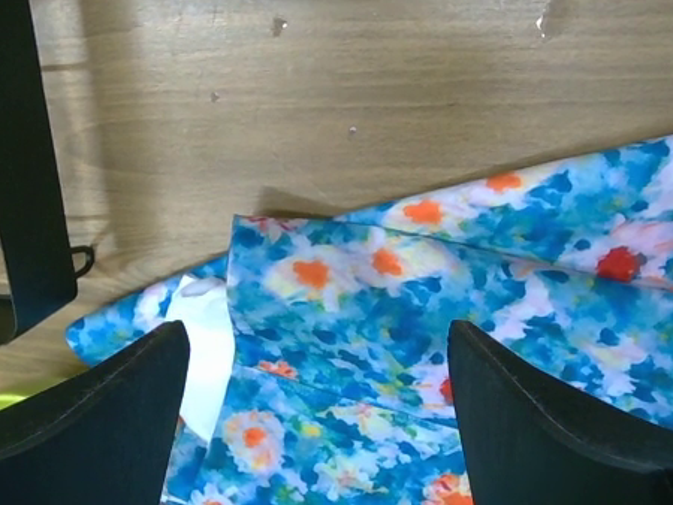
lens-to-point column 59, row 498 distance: 80mm
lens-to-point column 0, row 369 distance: 383mm
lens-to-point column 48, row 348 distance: 369mm
